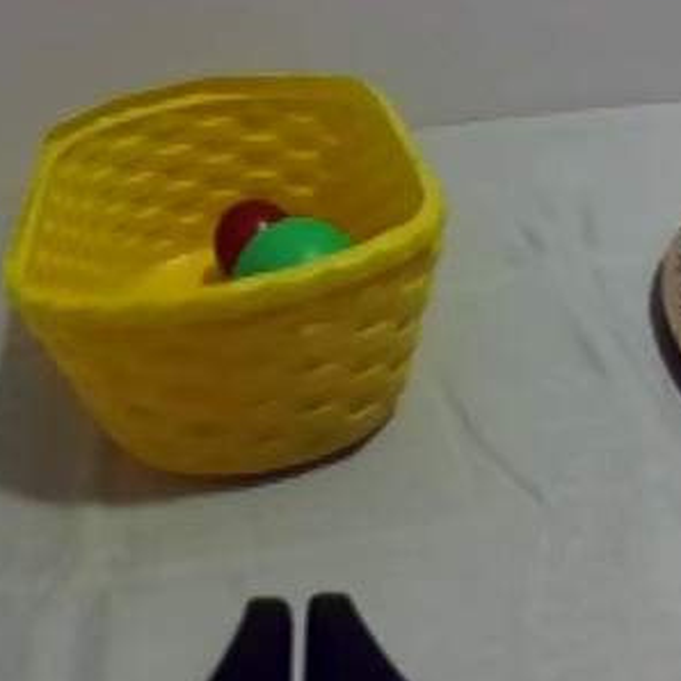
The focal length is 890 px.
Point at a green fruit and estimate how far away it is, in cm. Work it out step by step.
Location: (300, 231)
Opposite edges: (240, 254), (340, 229)
Apparent size = sqrt((340 - 240)^2 + (254 - 229)^2) = 103 px
Physical size ≈ 5.1 cm
Depth = focal length * physical size / apparent size = 890 * 5.1 / 103 = 44.1 cm
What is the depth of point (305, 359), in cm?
34.7
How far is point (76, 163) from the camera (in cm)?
47.9
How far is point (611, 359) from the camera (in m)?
0.414
